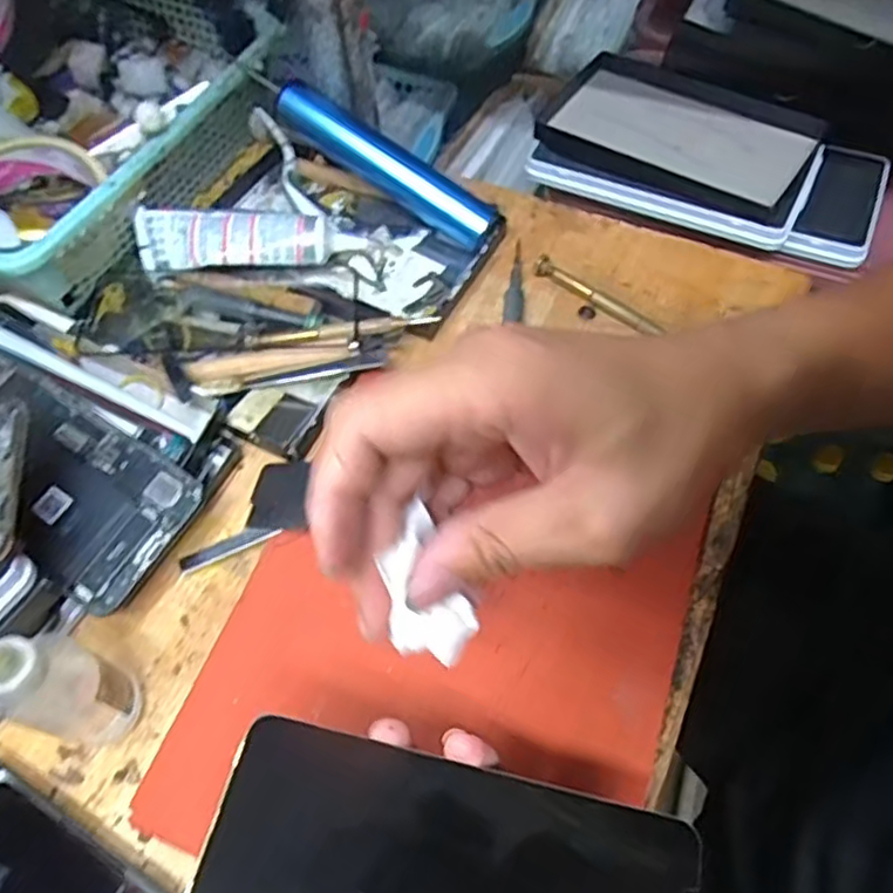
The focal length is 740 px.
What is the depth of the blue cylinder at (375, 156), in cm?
47.0
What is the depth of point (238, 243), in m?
0.44
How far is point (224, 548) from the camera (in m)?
0.37
